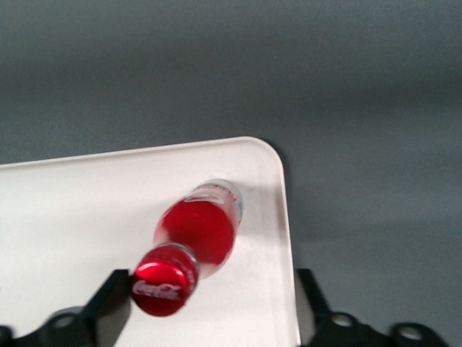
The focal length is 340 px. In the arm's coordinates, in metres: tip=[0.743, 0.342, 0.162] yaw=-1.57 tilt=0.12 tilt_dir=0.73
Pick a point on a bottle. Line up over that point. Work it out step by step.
Bottle: pixel (195, 239)
Going straight down, the gripper lands at: (220, 250)
Offset right in the picture ≈ -0.013 m
Offset up in the picture ≈ 0.010 m
Picture right, in the arm's axes = (cos(yaw), sin(yaw)) = (cos(-1.57), sin(-1.57)) = (0.001, -1.000)
Picture up, in the arm's axes = (-sin(yaw), cos(yaw)) = (1.000, 0.001)
Move = offset right * picture right + offset up * picture up = -0.013 * (0.001, -1.000) + 0.010 * (1.000, 0.001) = (0.010, 0.013) m
Target = tip + move = (0.743, 0.342) + (0.010, 0.013) = (0.753, 0.355) m
Distance to move = sqrt(0.010^2 + 0.013^2) = 0.016 m
Lined up to begin with (within 0.02 m)? 0.016 < 0.02, so yes
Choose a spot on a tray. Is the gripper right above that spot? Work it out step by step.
Tray: pixel (32, 217)
Going straight down, the gripper lands at: (220, 250)
Offset right in the picture ≈ -0.211 m
Offset up in the picture ≈ -0.005 m, ignoring height (the point only appears above the landing spot because of the viewpoint)
Picture right, in the arm's axes = (cos(yaw), sin(yaw)) = (cos(-1.57), sin(-1.57)) = (0.001, -1.000)
Picture up, in the arm's axes = (-sin(yaw), cos(yaw)) = (1.000, 0.001)
Move = offset right * picture right + offset up * picture up = -0.211 * (0.001, -1.000) + (-0.005) * (1.000, 0.001) = (-0.005, 0.211) m
Target = tip + move = (0.743, 0.342) + (-0.005, 0.211) = (0.738, 0.553) m
Distance to move = sqrt((-0.005)^2 + 0.211^2) = 0.211 m
Lined up (within 0.02 m)? 0.211 >= 0.02, so no
